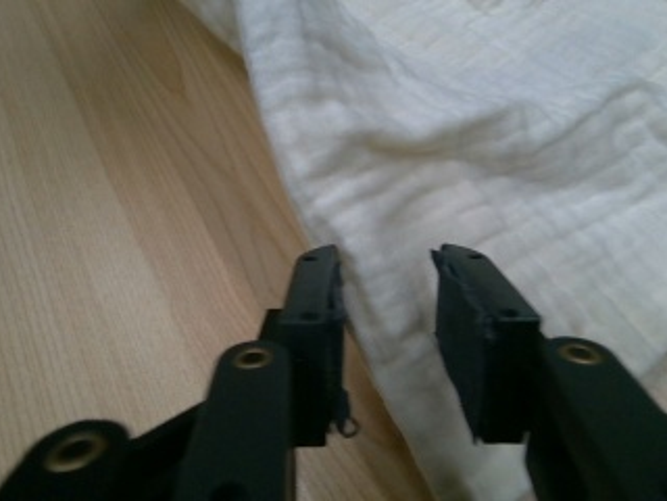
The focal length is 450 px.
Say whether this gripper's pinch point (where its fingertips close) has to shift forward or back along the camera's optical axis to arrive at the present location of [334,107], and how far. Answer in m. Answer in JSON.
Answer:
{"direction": "forward", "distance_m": 0.019}

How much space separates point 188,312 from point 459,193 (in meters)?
0.089

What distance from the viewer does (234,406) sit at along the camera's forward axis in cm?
5.7

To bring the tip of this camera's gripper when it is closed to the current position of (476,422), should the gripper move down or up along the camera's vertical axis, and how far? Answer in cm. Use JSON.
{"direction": "down", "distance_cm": 2.1}

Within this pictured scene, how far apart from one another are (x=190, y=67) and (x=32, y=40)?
8.3cm

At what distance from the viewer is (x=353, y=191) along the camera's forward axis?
0.401ft

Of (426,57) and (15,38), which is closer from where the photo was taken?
(426,57)

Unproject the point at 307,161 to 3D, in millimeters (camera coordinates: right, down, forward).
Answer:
(-7, -24, 122)

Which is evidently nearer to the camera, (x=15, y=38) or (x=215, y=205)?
(x=215, y=205)

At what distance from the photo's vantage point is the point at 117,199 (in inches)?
6.35

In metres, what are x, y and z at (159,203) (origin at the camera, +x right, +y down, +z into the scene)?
(-0.060, -0.016, 0.159)

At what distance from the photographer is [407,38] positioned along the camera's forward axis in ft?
0.611

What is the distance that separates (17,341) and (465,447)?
0.132 meters

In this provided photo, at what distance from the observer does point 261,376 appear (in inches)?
2.45

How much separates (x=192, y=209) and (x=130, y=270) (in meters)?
0.028

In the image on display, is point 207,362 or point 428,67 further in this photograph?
point 428,67

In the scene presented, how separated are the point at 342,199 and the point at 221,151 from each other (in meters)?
0.067

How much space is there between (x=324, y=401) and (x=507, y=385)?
0.028m

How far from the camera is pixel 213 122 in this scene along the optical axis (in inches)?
6.86

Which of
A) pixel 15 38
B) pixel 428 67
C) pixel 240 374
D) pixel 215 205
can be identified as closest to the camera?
pixel 240 374

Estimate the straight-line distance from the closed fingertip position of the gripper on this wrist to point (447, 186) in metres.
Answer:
0.041

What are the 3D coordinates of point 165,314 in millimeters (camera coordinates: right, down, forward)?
(-50, 19, 138)

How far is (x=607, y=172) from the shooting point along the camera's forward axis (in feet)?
0.464

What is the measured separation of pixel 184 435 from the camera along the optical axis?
0.062m

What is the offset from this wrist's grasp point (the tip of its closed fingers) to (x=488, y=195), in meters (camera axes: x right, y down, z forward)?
(0.035, -0.023, 0.024)

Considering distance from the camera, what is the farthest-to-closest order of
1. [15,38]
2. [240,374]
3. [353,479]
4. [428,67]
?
[15,38] > [428,67] > [353,479] > [240,374]

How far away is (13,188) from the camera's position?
168 mm
